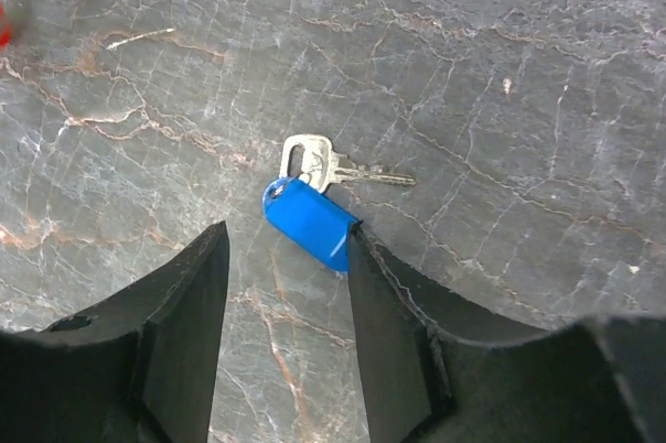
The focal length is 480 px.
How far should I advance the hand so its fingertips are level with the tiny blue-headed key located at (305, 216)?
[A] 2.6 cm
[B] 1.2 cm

A

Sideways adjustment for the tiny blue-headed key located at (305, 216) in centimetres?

Right: 0.7 cm.

